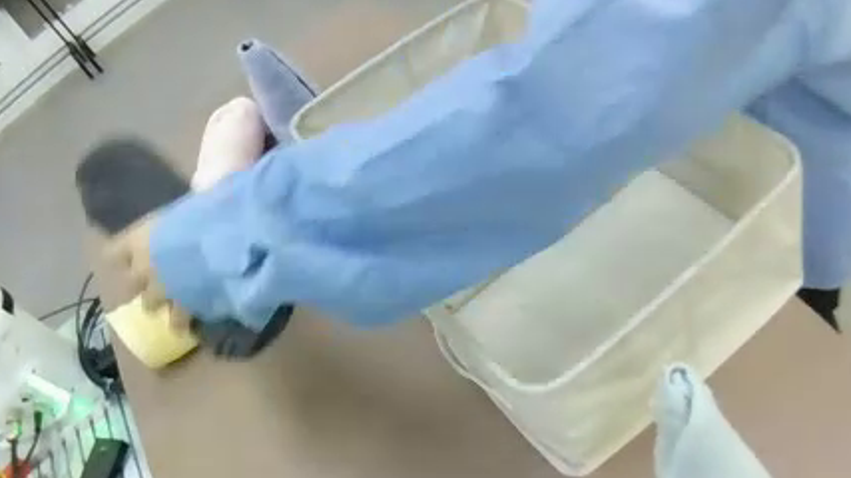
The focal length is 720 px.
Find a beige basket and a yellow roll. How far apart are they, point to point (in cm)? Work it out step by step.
Beige basket: pixel (551, 325), depth ≈ 62.5 cm
Yellow roll: pixel (148, 335), depth ≈ 77.7 cm
Difference across the image ≈ 39.8 cm
Depth difference = 77.7 - 62.5 = 15.2 cm
Total distance = √(difference across the image² + depth difference²) = √(39.8² + 15.2²) = 42.6 cm
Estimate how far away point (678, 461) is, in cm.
35.5
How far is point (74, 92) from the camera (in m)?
3.967
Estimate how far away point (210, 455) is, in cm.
72.9
